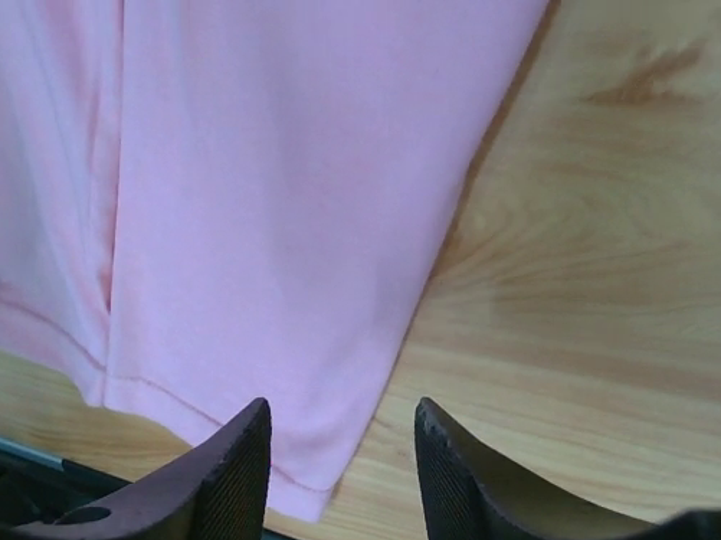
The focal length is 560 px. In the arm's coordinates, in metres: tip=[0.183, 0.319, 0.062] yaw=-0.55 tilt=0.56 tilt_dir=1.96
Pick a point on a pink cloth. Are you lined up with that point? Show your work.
Pink cloth: pixel (205, 190)
Where the gripper would land: (410, 336)
Offset right in the image ~ -0.079 m
Offset up in the image ~ 0.039 m
Image right, in the arm's axes = (cos(yaw), sin(yaw)) = (cos(-0.55), sin(-0.55)) = (0.853, -0.523)
Image up, in the arm's axes = (-sin(yaw), cos(yaw)) = (0.523, 0.853)
Move = offset right * image right + offset up * image up = -0.079 * (0.853, -0.523) + 0.039 * (0.523, 0.853) = (-0.047, 0.075) m
Goal = tip + move = (0.183, 0.319) + (-0.047, 0.075) = (0.136, 0.394) m
Length of the move = sqrt((-0.047)**2 + 0.075**2) = 0.089 m
Lined up (within 0.02 m)? 0.089 >= 0.02, so no
